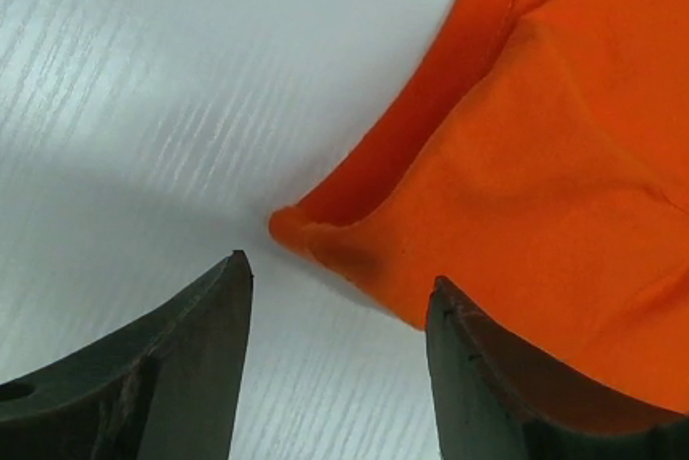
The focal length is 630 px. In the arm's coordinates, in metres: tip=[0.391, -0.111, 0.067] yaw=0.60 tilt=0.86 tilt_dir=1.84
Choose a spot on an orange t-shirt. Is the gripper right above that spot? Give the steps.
Orange t-shirt: pixel (619, 148)
Spot straight below the gripper: (278, 262)
Gap right in the picture: about 0.123 m
Gap up in the picture: about 0.036 m
Picture right, in the arm's axes = (cos(yaw), sin(yaw)) = (cos(0.60), sin(0.60)) = (0.825, 0.565)
Picture up, in the arm's axes = (-sin(yaw), cos(yaw)) = (-0.565, 0.825)
Move = gap right * picture right + gap up * picture up = 0.123 * (0.825, 0.565) + 0.036 * (-0.565, 0.825) = (0.081, 0.099) m
Goal = tip + move = (0.391, -0.111) + (0.081, 0.099) = (0.472, -0.012) m
Length of the move = sqrt(0.081^2 + 0.099^2) = 0.128 m
Lined up (within 0.02 m)? 0.128 >= 0.02, so no
